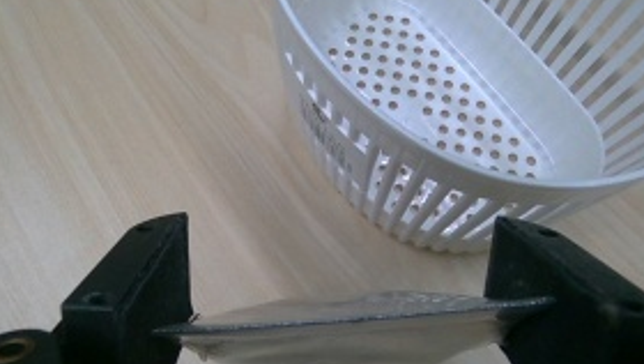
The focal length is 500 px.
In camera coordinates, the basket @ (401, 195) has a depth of 17.4 centimetres.
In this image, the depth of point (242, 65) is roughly 25.9 centimetres.
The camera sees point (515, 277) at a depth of 9.3 centimetres.
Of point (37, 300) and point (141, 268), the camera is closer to point (141, 268).
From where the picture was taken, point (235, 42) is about 26.4 centimetres away.
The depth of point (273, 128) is 24.7 centimetres.
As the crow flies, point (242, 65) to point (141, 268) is 19.7 centimetres.
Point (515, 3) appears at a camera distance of 22.4 centimetres.
